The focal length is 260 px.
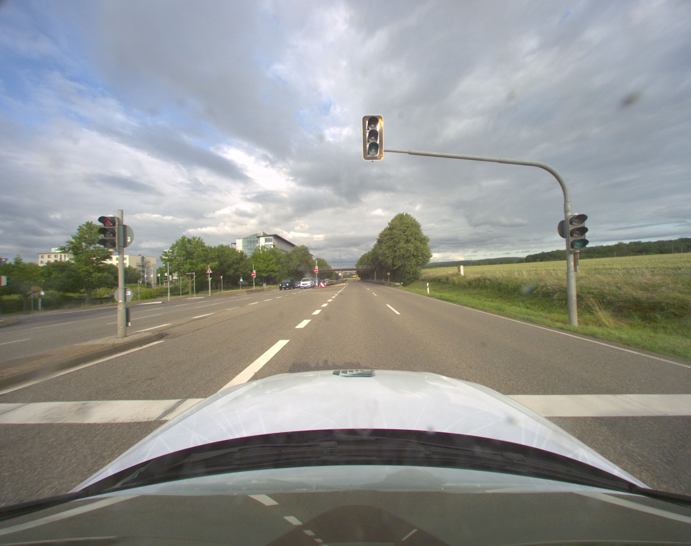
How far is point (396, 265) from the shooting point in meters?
47.9

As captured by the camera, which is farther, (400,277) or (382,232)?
(382,232)

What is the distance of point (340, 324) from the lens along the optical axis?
8466 mm

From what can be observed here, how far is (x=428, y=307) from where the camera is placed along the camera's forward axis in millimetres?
13113

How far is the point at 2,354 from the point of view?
250 inches

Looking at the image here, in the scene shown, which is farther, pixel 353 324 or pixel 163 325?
pixel 163 325

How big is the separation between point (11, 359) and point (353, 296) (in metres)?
17.3

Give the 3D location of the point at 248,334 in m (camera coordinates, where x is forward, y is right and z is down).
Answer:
(7.44, -2.94, 1.78)

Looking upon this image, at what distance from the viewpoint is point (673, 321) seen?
7.84 meters

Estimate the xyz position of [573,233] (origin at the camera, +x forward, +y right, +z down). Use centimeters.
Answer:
(810, 700, -116)

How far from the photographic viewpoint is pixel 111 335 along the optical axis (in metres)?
8.02

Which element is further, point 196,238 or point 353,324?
point 196,238

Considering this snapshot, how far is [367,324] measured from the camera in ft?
27.9

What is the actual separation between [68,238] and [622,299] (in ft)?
203

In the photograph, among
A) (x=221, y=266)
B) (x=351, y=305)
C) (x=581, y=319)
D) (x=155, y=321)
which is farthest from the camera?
(x=221, y=266)

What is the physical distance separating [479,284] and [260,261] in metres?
69.3

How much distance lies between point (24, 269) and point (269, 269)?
44573 mm

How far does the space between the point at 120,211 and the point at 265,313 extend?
6.52 metres

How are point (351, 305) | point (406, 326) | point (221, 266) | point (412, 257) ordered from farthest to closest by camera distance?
point (221, 266) → point (412, 257) → point (351, 305) → point (406, 326)

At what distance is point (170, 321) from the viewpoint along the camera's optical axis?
34.4 feet

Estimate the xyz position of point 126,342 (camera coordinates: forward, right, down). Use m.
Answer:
(6.09, -5.26, 1.65)

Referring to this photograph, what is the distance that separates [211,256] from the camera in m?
47.5

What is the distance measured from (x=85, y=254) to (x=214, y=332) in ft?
162
